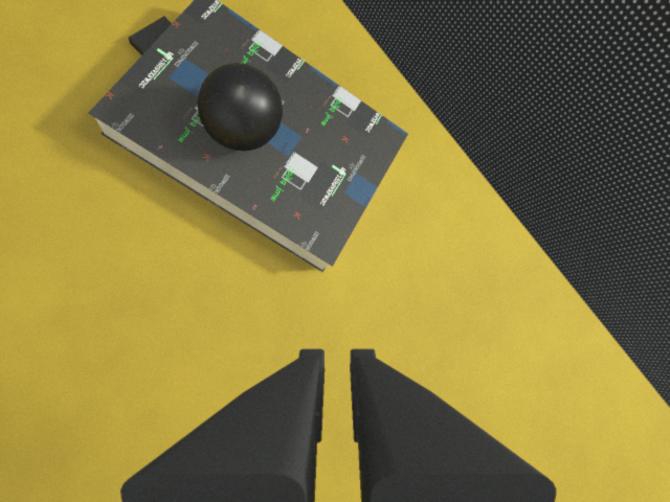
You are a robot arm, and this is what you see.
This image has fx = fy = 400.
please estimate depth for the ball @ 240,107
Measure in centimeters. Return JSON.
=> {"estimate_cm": 24.5}
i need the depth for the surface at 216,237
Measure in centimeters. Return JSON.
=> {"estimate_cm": 30.8}
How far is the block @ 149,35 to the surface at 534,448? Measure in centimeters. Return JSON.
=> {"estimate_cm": 47.4}
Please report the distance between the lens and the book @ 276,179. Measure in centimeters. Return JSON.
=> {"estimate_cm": 29.8}
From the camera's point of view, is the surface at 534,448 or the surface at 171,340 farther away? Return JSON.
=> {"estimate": "surface at 534,448"}
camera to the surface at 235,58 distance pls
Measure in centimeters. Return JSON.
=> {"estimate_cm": 30.9}
